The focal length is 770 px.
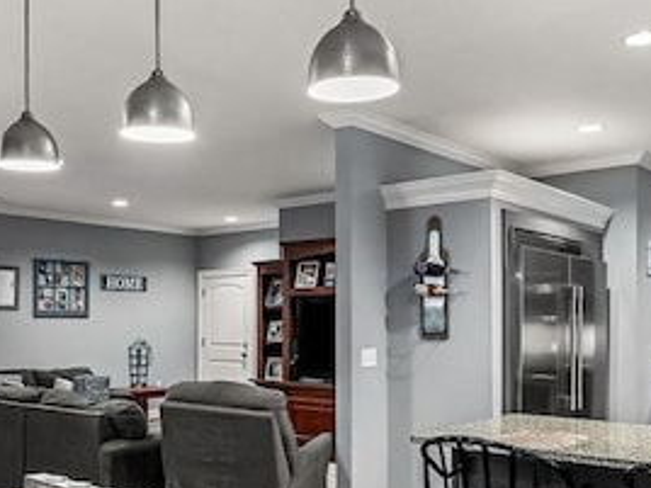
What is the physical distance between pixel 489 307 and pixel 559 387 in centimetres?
92

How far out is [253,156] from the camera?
20.2 ft

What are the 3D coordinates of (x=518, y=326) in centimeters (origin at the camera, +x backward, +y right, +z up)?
(-494, 120, -54)

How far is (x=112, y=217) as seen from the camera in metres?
9.44

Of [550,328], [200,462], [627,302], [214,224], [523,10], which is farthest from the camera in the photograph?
[214,224]

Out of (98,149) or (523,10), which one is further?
(98,149)

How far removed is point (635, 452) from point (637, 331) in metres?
3.79

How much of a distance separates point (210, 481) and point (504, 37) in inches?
111

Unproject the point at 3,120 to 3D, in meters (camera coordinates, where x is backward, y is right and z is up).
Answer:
(-4.95, -2.10, 0.80)

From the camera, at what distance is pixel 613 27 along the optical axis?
3615mm

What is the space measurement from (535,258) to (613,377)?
1.69 m

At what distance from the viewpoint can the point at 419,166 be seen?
5.63 m

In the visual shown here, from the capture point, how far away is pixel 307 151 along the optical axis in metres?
6.05

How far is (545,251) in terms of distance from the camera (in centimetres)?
520

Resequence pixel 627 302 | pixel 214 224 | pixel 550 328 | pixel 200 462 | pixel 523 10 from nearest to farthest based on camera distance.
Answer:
1. pixel 523 10
2. pixel 200 462
3. pixel 550 328
4. pixel 627 302
5. pixel 214 224

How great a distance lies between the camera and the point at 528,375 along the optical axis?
198 inches

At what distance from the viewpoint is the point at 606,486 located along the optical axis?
9.14 feet

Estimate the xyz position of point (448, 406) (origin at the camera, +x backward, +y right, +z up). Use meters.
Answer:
(-4.96, 0.78, -1.06)

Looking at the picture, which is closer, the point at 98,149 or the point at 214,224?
the point at 98,149

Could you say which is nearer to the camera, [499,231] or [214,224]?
[499,231]

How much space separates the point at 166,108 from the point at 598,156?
474 cm

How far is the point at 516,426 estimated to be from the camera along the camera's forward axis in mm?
3251

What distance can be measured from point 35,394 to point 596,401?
404 centimetres
